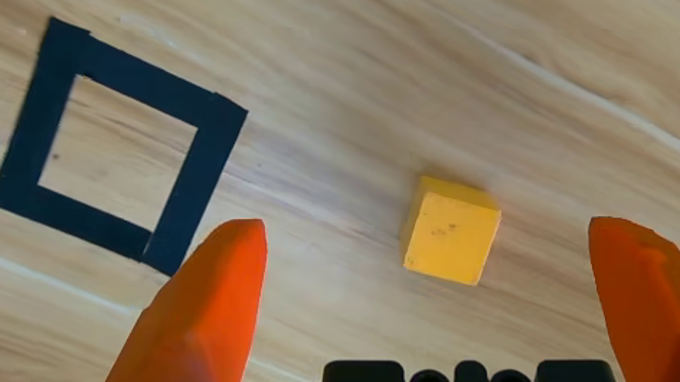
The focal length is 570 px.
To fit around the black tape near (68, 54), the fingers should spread 10.1 centimetres.
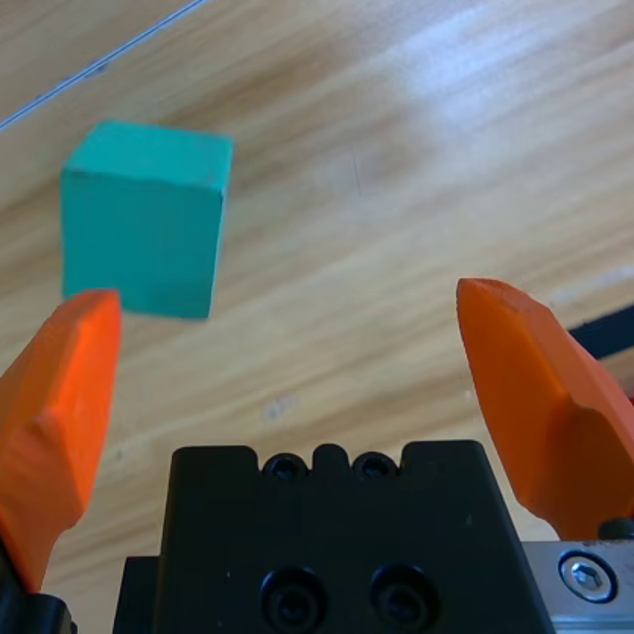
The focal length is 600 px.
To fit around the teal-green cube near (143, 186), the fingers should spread 3.9 centimetres.
